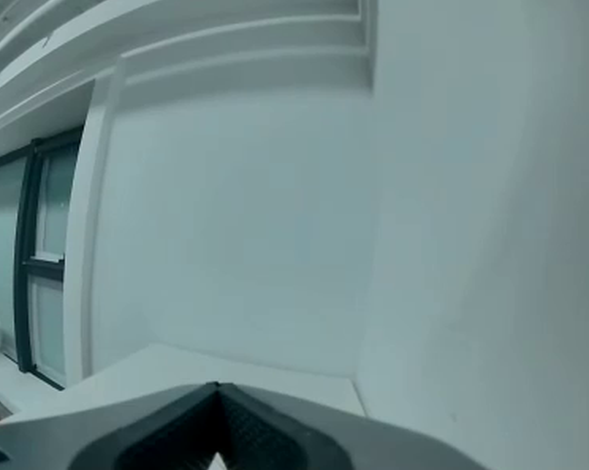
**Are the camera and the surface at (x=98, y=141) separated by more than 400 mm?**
Yes

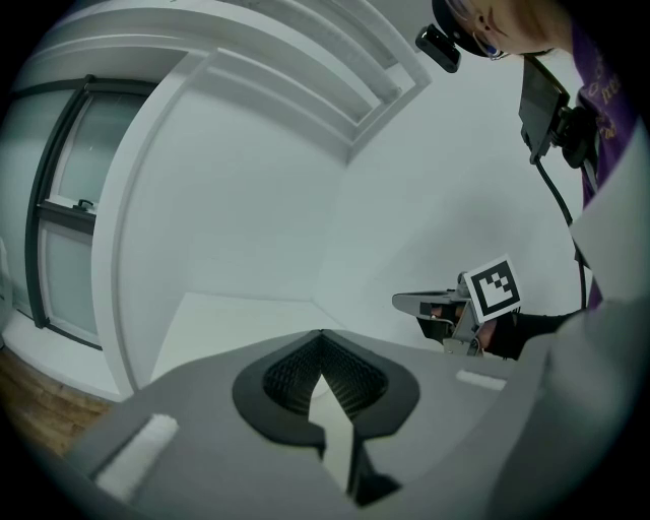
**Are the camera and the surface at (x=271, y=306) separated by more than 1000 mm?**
No

